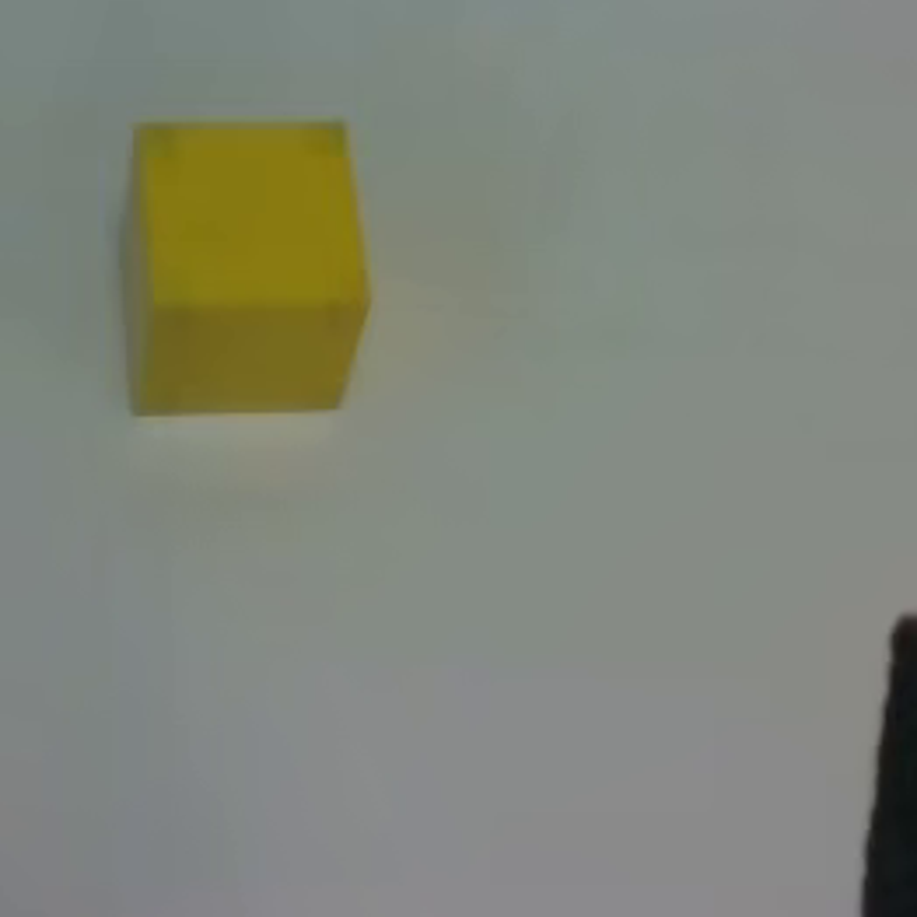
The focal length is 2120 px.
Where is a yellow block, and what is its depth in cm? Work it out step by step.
Location: (246, 253)
Edge pixels: (248, 127), (248, 411)
Apparent size = 411 - 127 = 284 px
Real size ≈ 5.4 cm
Depth = focal length · real size / apparent size = 2120 · 5.4 / 284 = 40.3 cm
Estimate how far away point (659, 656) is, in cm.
37.8
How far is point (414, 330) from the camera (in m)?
0.412
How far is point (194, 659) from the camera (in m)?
0.369
